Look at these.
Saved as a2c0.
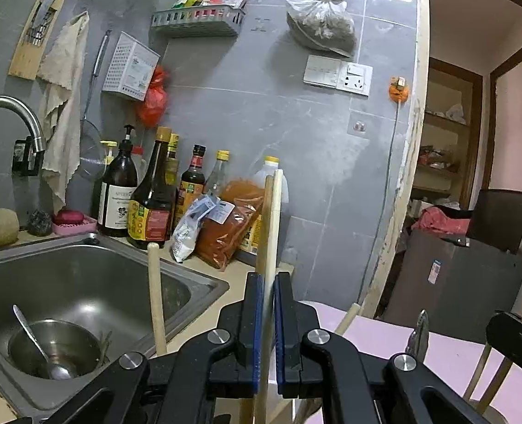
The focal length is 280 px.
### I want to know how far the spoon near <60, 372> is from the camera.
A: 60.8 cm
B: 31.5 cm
B

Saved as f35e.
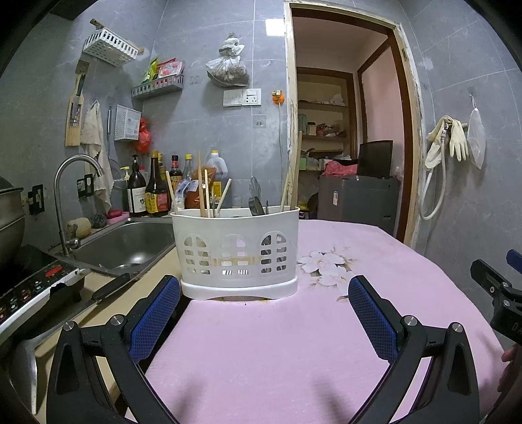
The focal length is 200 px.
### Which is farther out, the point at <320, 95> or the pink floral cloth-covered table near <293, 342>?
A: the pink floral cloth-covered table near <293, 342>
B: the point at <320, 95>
B

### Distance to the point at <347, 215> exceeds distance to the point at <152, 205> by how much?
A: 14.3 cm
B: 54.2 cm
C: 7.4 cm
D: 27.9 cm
B

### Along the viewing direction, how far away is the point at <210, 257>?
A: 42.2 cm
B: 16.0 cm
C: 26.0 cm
C

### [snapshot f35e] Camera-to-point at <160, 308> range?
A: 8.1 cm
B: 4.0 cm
A

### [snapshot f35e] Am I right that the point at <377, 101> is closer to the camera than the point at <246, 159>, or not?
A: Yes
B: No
B

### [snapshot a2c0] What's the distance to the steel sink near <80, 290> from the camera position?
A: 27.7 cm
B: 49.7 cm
B

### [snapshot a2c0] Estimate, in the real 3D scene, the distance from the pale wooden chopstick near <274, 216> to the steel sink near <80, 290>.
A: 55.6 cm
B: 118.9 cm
A

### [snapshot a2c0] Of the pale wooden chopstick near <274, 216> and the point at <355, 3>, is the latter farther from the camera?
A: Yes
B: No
A

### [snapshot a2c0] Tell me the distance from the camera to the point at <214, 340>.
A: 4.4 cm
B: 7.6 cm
B

